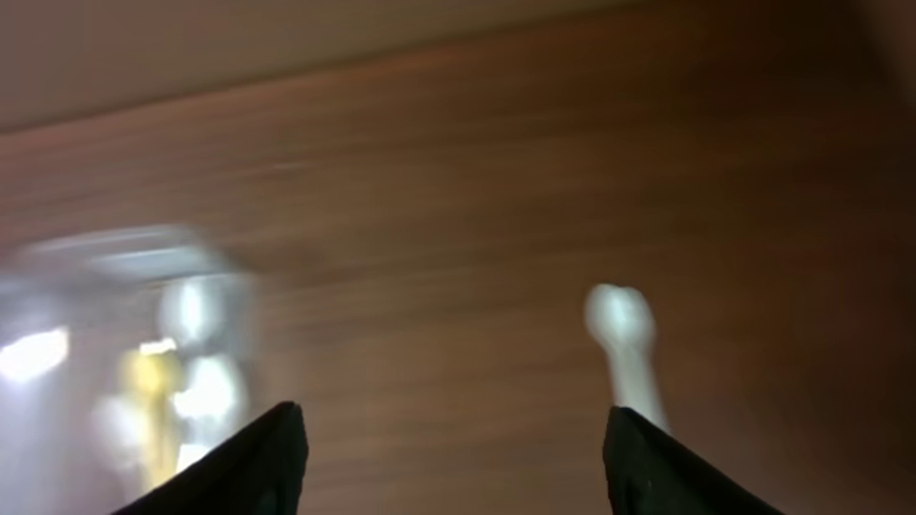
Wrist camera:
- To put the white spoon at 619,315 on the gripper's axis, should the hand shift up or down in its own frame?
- Down.
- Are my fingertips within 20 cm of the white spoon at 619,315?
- No.
